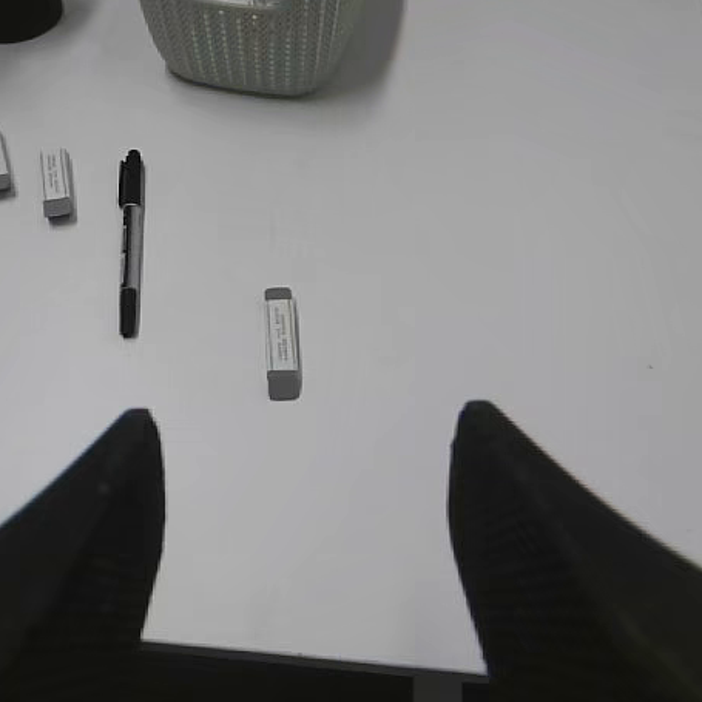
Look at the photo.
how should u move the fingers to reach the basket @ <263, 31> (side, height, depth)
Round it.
Left: 2cm, up: 3cm, forward: 40cm
